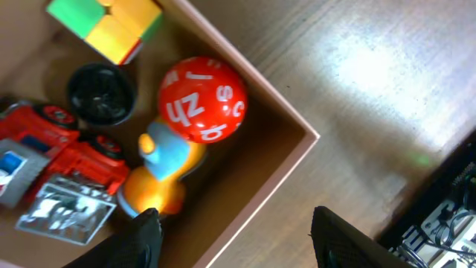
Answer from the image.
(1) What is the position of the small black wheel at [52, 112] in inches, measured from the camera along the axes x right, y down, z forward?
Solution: (-5.8, -0.7, 7.4)
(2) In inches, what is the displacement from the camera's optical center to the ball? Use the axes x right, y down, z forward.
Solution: (-0.9, -1.0, 6.0)
